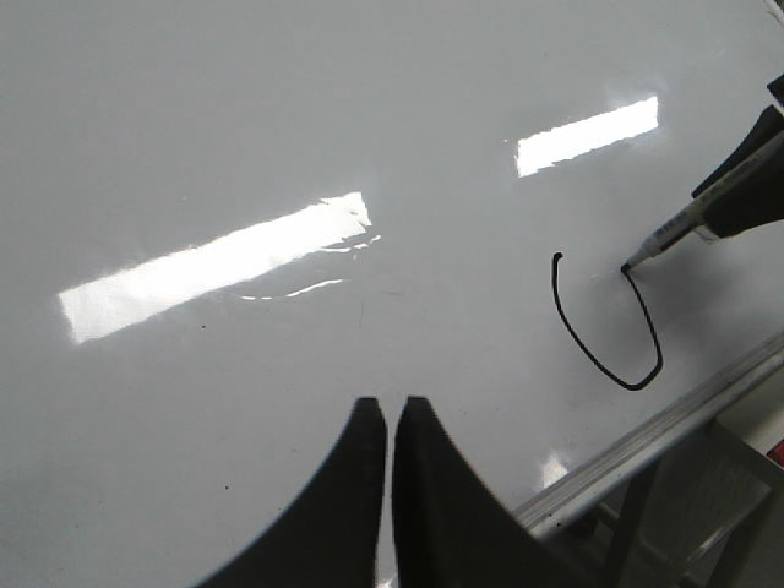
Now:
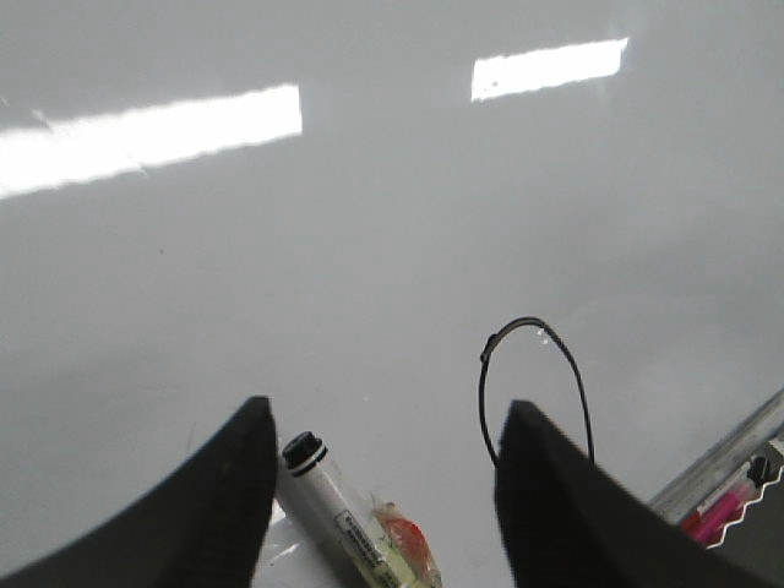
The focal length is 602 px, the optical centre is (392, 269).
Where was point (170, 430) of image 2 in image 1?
[346, 306]
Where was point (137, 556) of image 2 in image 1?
on the gripper
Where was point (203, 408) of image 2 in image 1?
[363, 294]
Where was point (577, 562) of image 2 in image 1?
on the gripper
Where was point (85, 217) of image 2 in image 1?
[279, 185]
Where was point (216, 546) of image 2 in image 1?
on the gripper
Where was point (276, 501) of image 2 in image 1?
on the gripper
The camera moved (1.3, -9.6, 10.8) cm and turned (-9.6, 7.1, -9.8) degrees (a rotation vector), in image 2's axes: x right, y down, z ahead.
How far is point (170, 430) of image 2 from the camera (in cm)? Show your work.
Same point in image 1: (346, 306)
Lens distortion: small
Without the rotation = (346, 306) rotated by (9.6, -7.1, 9.8) degrees = (273, 190)
Parallax in y = 190 - 430 = -240 px
Pixels from centre = 190 - 269 = -79 px
Depth = (focal length * move down - pixels from centre * move ahead) / parallax = (602 * (-9.6) - (-79) * 10.8) / (-240) = (-5779.2 - (-853.2)) / (-240) = -4926 / (-240) = 20.5 cm
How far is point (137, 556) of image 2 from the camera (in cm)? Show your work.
Same point in image 1: it moves with the camera, so can't triangulate
Depth: about 6.4 cm
